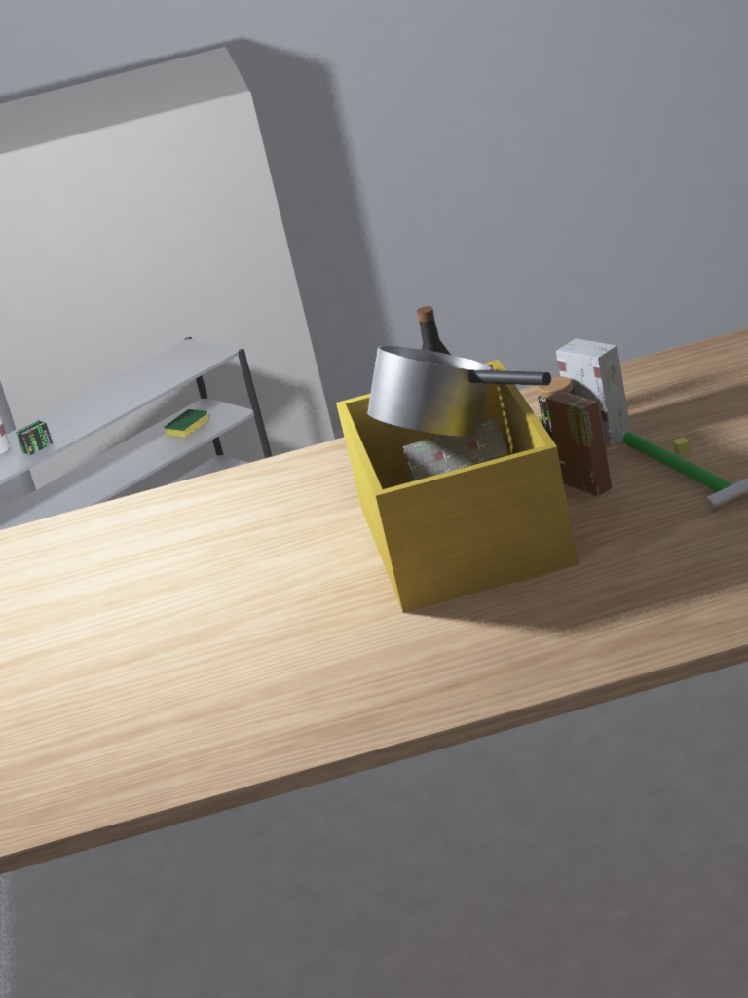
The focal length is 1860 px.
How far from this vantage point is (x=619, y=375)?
133.59 inches

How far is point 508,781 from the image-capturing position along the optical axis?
13.718 feet

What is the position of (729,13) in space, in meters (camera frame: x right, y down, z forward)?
(1.035, -1.415, 5.433)

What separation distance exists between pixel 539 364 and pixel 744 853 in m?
2.450

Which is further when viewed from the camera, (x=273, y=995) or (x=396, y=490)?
(x=273, y=995)

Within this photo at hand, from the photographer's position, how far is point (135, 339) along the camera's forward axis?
4.954 m

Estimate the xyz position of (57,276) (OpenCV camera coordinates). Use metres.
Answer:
(-0.821, -0.578, 4.844)

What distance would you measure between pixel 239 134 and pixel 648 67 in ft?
4.628

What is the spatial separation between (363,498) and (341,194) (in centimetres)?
261.1

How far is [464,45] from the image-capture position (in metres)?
5.488

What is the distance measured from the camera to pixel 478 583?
120.06 inches

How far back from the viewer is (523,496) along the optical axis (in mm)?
2997

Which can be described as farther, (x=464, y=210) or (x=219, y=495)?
(x=464, y=210)

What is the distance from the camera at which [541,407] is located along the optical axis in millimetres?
3403

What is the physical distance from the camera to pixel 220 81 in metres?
4.888

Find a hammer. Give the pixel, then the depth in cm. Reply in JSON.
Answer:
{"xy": [693, 472], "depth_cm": 322.4}

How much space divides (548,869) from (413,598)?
107.9 cm

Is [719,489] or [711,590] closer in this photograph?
[711,590]

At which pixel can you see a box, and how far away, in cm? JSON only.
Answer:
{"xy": [598, 383], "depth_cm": 336.8}
